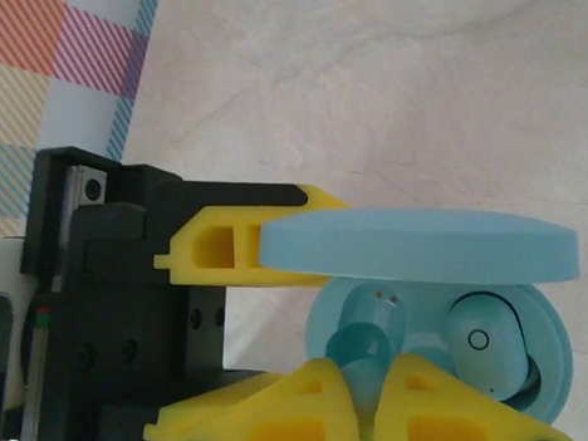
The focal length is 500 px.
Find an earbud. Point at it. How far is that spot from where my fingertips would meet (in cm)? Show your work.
Where the fingertips would meet: pixel (365, 388), depth ≈ 9.3 cm
Earbud: pixel (484, 333), depth ≈ 9.7 cm
Forward = object depth − fingertip depth = 9.7 − 9.3 = 0.4 cm
Right of the fingertips ≈ 2.4 cm
Down from the fingertips ≈ -0.9 cm
Total distance = √(forward² + right² + down²) = √(0.4² + 2.4² + (-0.9)²) = 2.6 cm
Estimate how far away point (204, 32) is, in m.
0.552
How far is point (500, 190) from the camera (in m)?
0.364
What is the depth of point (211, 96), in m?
0.538
